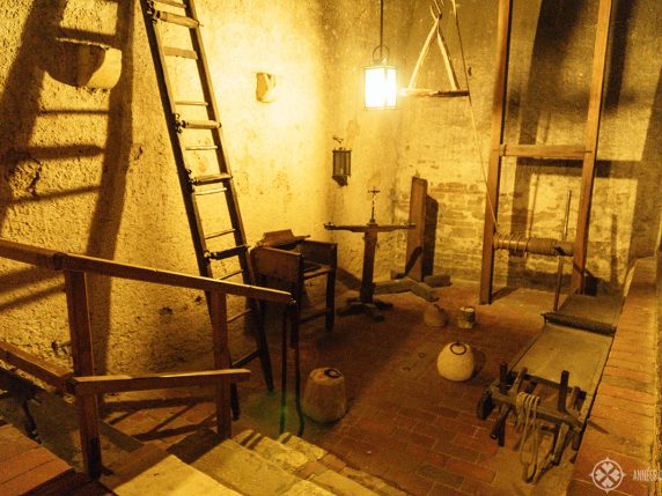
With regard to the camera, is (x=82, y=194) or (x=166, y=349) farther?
(x=166, y=349)

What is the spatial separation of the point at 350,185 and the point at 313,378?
3815 millimetres

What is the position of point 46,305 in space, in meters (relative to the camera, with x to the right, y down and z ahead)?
(-2.19, 0.45, 3.70)

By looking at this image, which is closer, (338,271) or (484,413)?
(484,413)

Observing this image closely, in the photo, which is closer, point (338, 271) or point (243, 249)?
point (243, 249)

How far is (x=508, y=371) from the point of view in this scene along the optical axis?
4229 mm

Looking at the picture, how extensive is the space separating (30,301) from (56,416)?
102 cm

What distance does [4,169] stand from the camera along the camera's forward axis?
11.0ft

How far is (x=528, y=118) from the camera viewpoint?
7430mm

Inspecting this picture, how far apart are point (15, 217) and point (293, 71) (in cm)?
368

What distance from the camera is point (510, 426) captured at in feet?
13.5

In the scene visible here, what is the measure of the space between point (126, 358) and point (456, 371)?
3163 mm

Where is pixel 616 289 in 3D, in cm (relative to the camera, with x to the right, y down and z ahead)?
(436, 64, 725)

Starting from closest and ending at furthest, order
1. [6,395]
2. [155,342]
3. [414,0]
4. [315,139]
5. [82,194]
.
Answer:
1. [6,395]
2. [82,194]
3. [155,342]
4. [315,139]
5. [414,0]

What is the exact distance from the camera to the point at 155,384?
7.98 ft

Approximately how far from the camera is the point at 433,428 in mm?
4086

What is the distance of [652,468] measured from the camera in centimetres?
238

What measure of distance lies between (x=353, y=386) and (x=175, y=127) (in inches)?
116

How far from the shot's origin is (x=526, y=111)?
292 inches

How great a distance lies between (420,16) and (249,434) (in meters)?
7.04

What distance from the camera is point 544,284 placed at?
25.3ft

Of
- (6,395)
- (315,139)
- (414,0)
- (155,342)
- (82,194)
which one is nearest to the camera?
(6,395)

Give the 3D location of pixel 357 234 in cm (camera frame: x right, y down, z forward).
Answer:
(42, -22, 765)
